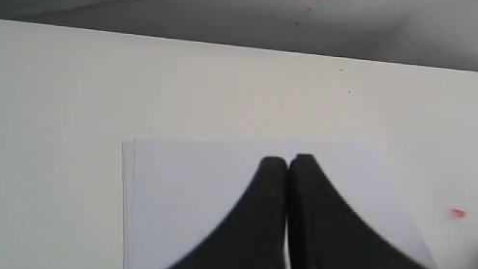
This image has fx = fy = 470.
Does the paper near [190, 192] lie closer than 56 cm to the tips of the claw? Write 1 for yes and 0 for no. 1
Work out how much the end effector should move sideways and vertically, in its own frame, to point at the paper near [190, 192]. left 9.4 cm, down 19.3 cm
